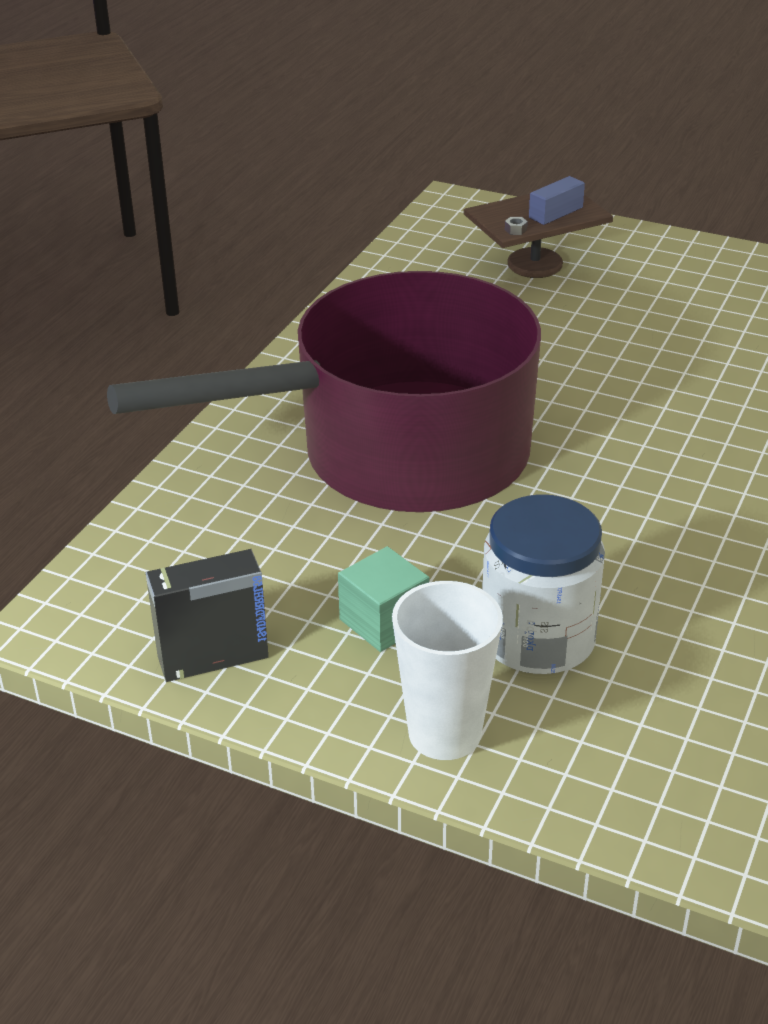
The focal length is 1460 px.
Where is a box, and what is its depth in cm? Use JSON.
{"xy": [208, 614], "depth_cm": 101.3}
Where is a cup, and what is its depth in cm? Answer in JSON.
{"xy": [444, 677], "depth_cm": 91.8}
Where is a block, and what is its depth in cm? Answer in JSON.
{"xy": [556, 200], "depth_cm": 145.3}
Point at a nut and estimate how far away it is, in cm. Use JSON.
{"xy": [516, 225], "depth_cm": 143.7}
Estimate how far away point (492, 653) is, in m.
0.925
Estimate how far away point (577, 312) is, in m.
1.443
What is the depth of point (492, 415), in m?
1.152
